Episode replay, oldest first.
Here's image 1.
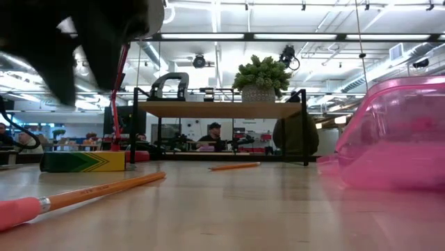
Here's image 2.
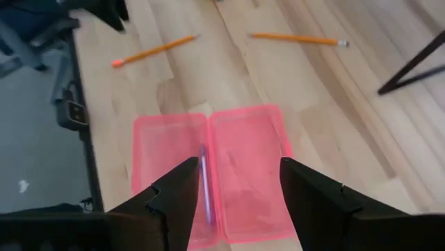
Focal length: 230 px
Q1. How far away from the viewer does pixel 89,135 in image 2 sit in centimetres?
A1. Approximately 44.9 cm.

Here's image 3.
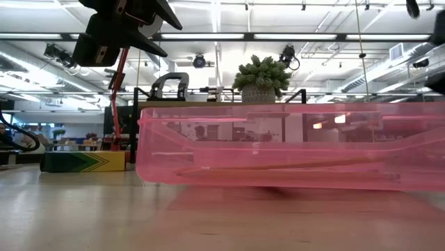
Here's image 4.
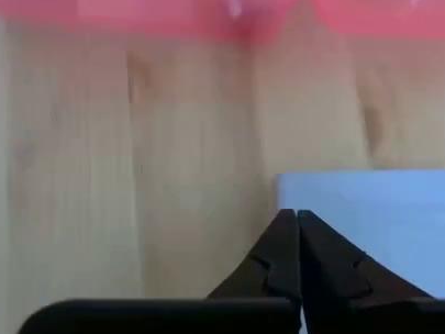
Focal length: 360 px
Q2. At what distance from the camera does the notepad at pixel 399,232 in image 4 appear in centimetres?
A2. Approximately 13.1 cm.

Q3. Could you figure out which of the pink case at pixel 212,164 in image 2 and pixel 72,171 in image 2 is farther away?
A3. Pixel 72,171 in image 2.

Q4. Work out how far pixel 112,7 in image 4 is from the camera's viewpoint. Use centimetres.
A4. Approximately 15.1 cm.

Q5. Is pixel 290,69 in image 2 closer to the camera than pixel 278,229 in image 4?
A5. No.

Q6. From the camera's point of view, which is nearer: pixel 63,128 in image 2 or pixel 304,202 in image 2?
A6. Pixel 304,202 in image 2.

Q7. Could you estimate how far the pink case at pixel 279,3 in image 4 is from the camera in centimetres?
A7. Approximately 14.9 cm.

